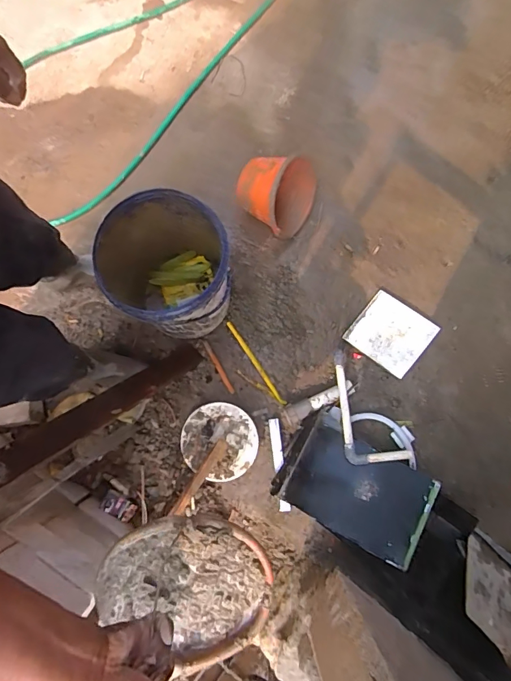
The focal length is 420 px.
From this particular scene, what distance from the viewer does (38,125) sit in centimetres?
144.2

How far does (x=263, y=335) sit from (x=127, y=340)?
42.7cm

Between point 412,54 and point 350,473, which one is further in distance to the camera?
point 412,54

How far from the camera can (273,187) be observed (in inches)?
49.05

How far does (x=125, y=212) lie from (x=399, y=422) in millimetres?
959

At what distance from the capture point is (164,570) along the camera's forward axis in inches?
25.93

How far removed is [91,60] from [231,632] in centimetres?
175.2

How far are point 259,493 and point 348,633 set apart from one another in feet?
1.718

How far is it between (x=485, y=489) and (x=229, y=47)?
1679 millimetres

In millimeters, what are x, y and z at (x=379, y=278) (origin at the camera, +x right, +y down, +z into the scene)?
(409, -204, 1397)

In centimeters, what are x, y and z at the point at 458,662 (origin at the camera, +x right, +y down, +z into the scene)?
(53.5, 85.1, 111.9)

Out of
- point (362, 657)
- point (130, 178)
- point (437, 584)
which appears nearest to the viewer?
point (362, 657)

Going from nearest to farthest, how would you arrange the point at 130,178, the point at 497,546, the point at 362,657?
the point at 362,657 < the point at 497,546 < the point at 130,178

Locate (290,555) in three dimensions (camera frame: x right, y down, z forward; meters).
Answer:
(0.103, 0.639, 1.260)

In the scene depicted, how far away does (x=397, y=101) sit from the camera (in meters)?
1.523

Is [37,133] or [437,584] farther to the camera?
[37,133]

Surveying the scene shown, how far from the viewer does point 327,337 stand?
1354 mm

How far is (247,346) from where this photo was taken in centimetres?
135.0

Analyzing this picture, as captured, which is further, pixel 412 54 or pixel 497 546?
pixel 412 54

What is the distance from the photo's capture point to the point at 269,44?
151.0 centimetres

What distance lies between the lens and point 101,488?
1.334 meters

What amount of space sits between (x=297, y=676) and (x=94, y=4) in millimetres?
2239

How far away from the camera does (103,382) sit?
1.275 meters
